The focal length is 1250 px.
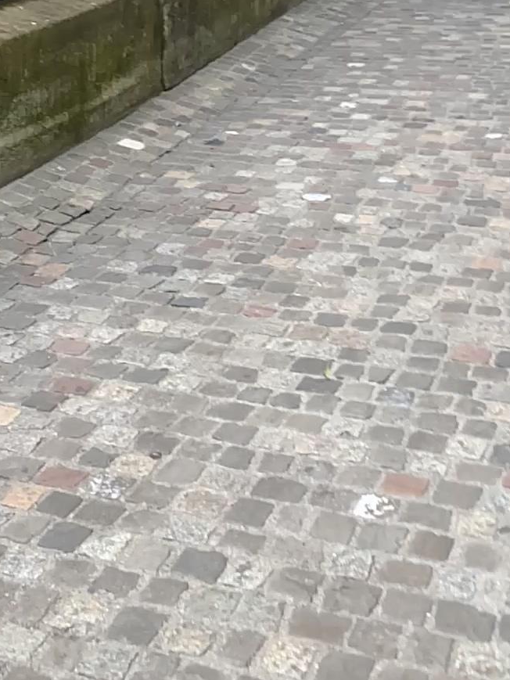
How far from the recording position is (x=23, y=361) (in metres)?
3.26

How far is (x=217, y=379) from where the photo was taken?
3197mm

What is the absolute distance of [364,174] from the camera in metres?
4.86

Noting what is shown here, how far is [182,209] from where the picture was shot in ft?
14.5

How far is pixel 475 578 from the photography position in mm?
2423

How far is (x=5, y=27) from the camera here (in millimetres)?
4322

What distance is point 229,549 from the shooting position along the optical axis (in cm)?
251

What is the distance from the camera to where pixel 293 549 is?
252 centimetres

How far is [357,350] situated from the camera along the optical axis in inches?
133
